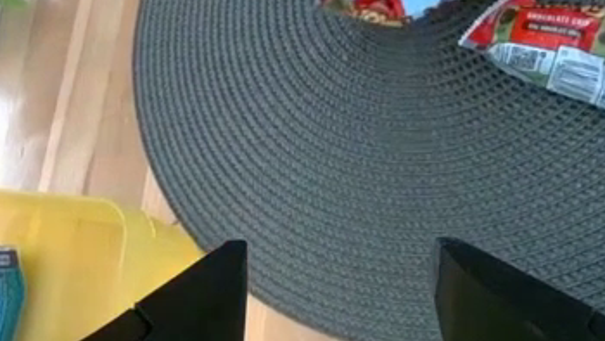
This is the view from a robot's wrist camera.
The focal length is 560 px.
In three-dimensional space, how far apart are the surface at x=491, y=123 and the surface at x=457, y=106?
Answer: Roughly 1.8 centimetres.
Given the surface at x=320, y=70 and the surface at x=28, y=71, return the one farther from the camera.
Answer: The surface at x=28, y=71 is deeper.
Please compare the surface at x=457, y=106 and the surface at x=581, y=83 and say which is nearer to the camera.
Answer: It's the surface at x=581, y=83.
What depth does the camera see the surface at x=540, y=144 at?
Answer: Looks like 24.2 centimetres.
